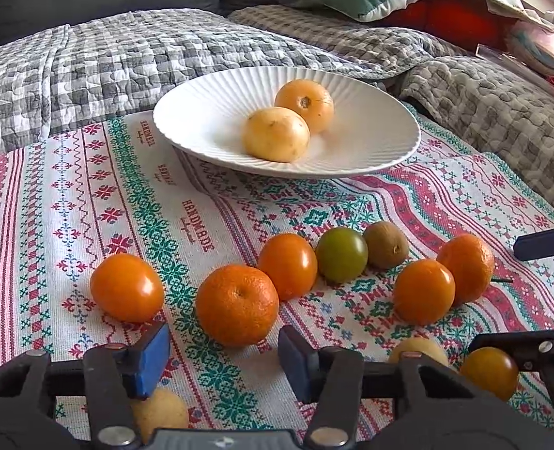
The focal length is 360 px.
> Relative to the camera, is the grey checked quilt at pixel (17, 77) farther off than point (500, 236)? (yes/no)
Yes.
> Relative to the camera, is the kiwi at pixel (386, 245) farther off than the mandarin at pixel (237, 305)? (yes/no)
Yes.
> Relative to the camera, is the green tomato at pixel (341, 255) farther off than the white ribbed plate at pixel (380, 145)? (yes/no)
No.
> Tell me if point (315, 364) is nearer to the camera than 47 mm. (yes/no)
No.
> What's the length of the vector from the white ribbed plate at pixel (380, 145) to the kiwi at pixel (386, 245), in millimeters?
107 mm.
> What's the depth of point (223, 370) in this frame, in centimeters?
15.3 cm.
